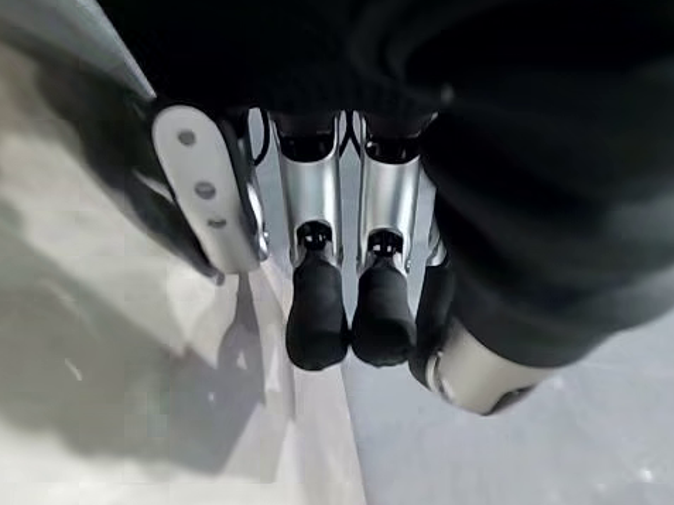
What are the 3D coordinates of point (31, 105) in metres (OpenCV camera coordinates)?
(-0.064, -0.030, 0.102)

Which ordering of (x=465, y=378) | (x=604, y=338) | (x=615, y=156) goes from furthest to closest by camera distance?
(x=465, y=378), (x=604, y=338), (x=615, y=156)

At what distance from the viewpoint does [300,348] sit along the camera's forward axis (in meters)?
0.120

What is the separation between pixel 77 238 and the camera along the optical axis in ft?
0.330

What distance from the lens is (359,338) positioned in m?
0.119

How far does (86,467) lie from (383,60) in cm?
8.6

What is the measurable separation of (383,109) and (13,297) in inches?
2.86

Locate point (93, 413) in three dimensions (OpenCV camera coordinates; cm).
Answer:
(-4.8, 3.2, 8.7)

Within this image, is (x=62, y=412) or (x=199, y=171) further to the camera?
(x=199, y=171)

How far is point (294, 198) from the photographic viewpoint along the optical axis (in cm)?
13.9

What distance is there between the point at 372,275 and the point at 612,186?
8.9 cm

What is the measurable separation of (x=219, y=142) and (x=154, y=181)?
0.180ft

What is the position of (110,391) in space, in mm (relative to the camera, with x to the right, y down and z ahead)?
(-47, 29, 93)

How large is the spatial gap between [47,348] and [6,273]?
15 millimetres

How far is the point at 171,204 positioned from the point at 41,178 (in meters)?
0.048

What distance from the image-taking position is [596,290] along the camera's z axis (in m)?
0.061

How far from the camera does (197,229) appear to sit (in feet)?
0.384

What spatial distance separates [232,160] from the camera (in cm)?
9.9

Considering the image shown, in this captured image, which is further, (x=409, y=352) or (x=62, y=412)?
(x=409, y=352)

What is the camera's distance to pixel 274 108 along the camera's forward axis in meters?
0.086

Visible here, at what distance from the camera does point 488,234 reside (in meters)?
0.066

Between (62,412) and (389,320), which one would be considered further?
(389,320)

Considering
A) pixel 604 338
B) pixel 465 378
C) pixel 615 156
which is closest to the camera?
pixel 615 156
